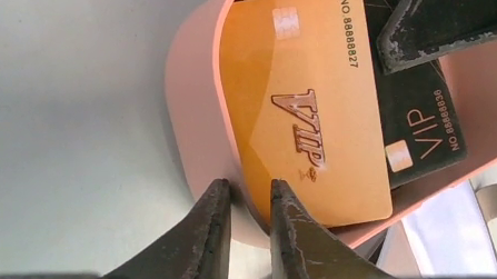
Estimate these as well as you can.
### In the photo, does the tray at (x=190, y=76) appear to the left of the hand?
yep

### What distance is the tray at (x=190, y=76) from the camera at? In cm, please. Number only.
15.1

